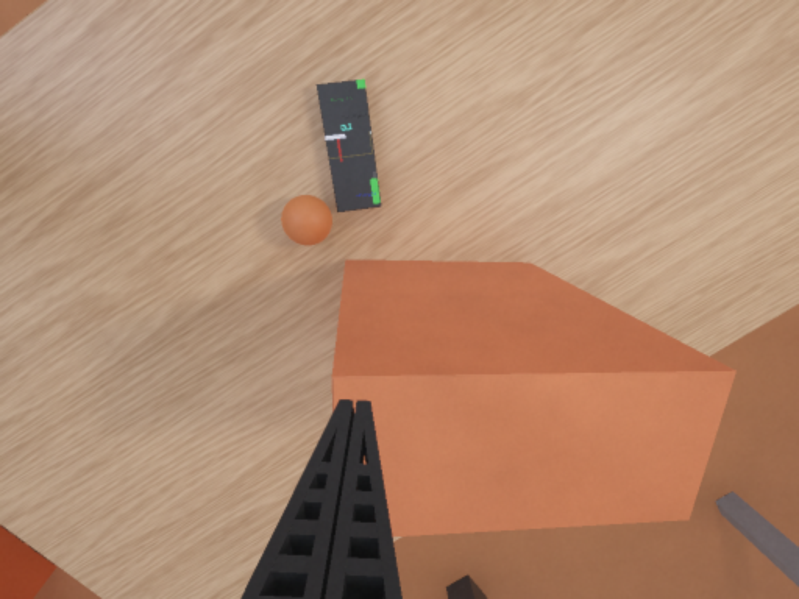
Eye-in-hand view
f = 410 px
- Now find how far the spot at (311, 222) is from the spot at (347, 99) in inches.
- roughly 3.5 inches
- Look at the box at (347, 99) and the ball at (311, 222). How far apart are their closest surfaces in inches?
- roughly 0.2 inches
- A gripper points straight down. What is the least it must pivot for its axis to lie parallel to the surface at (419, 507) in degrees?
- roughly 90°
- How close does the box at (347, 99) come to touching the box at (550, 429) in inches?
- roughly 1.5 inches
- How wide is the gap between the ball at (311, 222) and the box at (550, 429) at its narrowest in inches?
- roughly 0.9 inches
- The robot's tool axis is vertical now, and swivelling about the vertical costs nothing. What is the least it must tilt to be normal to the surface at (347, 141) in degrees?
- roughly 0°
